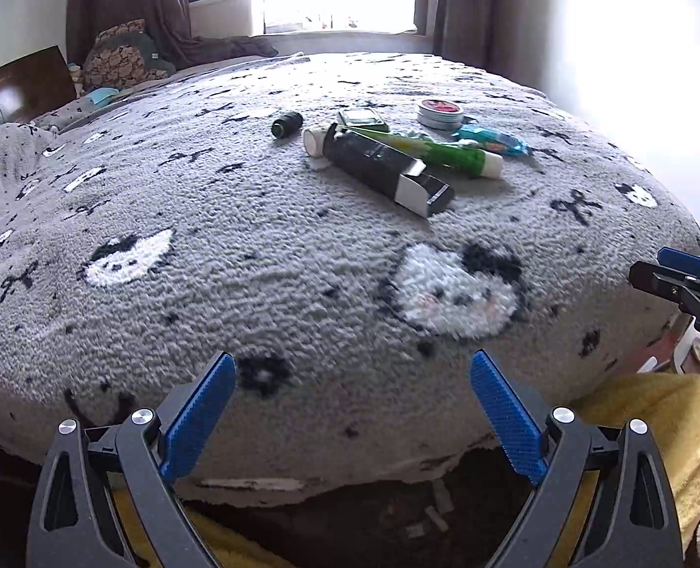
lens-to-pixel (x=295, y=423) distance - 6.1 inches
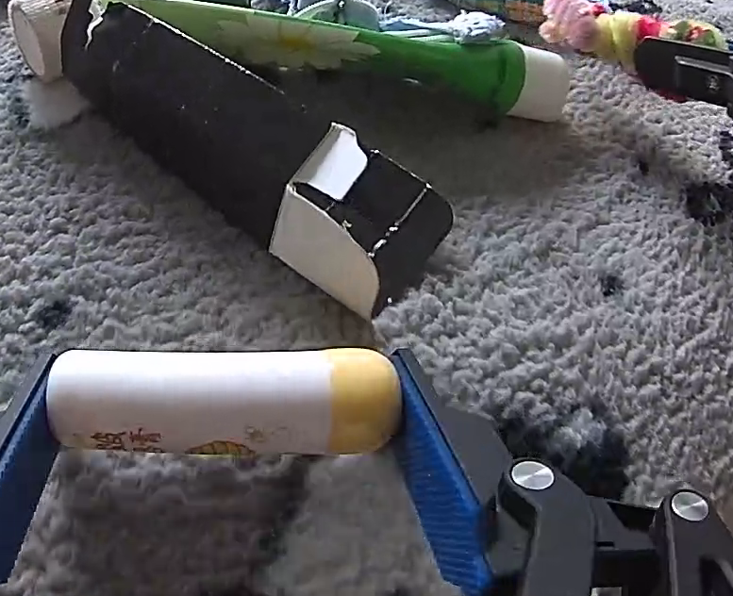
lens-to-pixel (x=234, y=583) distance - 4.2 inches
